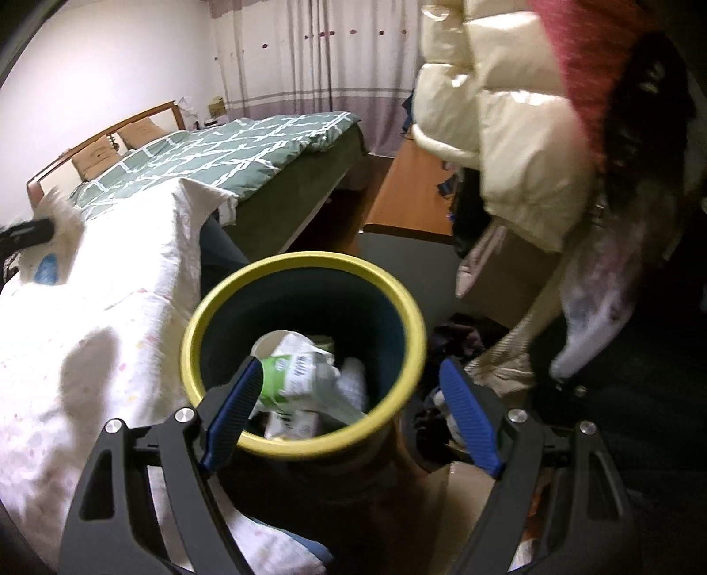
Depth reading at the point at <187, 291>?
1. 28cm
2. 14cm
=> 1
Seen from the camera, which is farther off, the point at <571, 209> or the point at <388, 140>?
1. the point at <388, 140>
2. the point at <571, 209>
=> 1
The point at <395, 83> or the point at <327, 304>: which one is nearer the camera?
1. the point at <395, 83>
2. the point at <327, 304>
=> 2
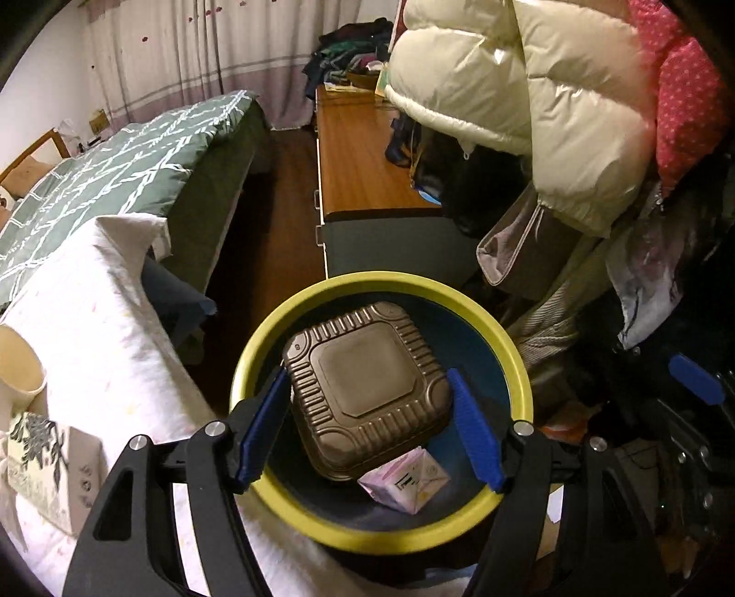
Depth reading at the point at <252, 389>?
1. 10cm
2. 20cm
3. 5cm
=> 2
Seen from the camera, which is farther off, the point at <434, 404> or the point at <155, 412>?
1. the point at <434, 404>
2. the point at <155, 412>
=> 2
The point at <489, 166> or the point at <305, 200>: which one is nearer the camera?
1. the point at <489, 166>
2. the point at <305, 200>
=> 1
